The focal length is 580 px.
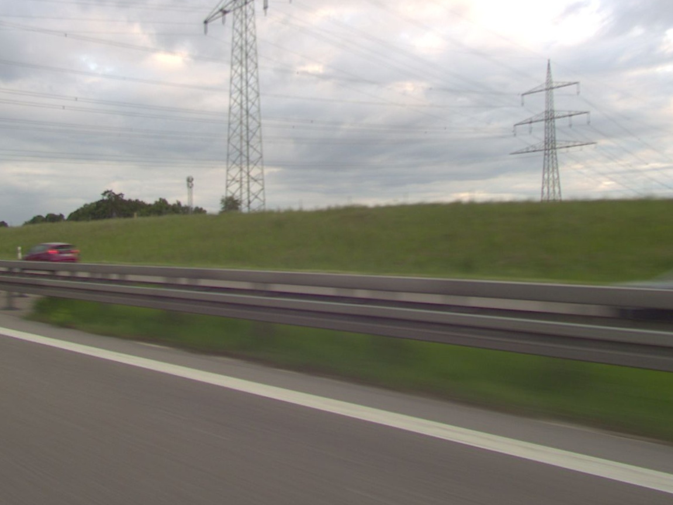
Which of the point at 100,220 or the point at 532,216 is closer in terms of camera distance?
the point at 532,216

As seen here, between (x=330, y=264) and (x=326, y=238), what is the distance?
5.59m

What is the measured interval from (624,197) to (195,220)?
110 feet

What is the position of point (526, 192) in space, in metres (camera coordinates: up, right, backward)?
(3.55, 11.35, -35.66)

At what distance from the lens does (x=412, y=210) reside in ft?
125

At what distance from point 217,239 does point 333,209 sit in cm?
872

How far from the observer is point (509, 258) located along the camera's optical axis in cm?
2555

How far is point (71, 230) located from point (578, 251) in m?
50.1

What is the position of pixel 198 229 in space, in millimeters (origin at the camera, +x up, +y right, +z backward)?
(1805, -10968, -45645)

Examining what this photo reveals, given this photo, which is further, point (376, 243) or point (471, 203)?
point (471, 203)

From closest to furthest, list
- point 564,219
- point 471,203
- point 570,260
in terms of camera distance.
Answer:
point 570,260 → point 564,219 → point 471,203

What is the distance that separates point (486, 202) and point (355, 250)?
9.88m

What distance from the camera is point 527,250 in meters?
25.9

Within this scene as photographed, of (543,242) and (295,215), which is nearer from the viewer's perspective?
(543,242)

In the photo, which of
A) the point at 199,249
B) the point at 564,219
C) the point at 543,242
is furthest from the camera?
the point at 199,249

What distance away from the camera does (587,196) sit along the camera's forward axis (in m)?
32.9

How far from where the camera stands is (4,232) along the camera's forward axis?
6730cm

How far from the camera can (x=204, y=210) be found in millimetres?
55015

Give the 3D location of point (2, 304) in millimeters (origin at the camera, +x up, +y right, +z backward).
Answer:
(-1302, -8564, -14523)

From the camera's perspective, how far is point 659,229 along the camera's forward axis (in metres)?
25.2

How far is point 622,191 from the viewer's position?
31686mm

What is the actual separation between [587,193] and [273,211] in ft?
75.5

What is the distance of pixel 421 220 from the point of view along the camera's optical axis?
34493 millimetres
